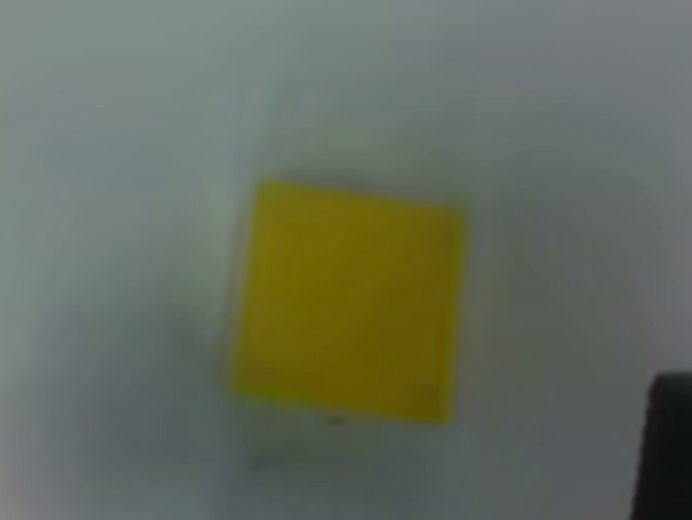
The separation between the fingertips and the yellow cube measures eight centimetres.
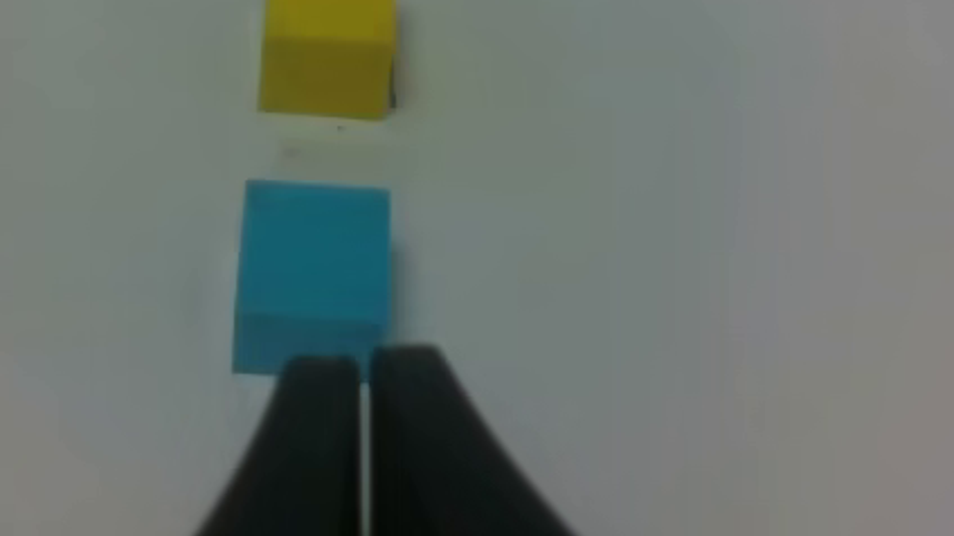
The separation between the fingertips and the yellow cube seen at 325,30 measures twenty-nine centimetres.
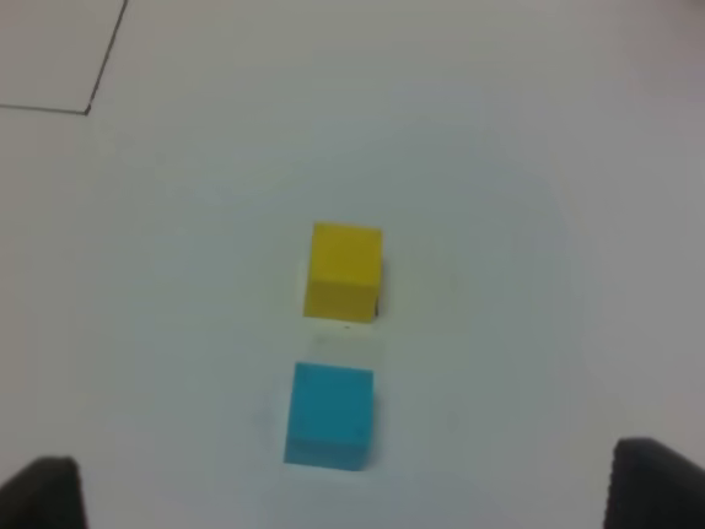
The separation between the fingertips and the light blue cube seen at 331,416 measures twenty-four centimetres.
